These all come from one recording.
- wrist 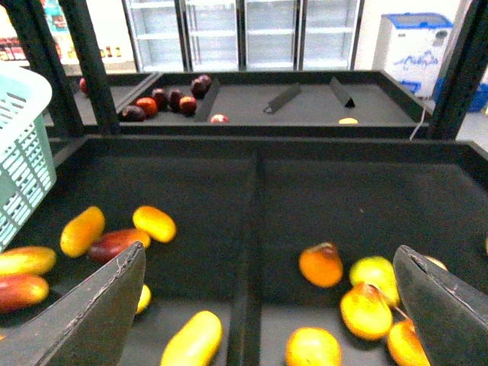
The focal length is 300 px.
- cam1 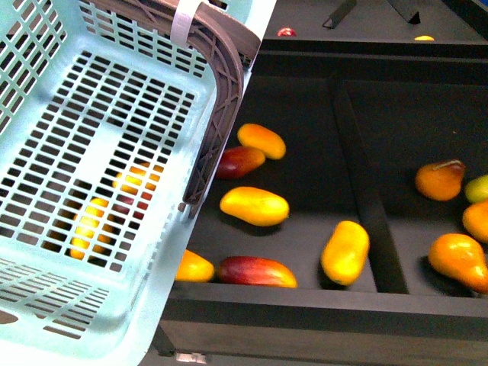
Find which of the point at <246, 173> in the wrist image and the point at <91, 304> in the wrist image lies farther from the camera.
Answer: the point at <246, 173> in the wrist image
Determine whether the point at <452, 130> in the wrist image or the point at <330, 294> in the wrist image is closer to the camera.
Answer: the point at <330, 294> in the wrist image
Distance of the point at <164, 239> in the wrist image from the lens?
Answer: 658 mm
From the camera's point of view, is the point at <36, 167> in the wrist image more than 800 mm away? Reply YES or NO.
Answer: NO
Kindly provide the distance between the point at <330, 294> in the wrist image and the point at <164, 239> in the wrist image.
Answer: 354 mm
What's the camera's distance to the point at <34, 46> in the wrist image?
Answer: 811 mm
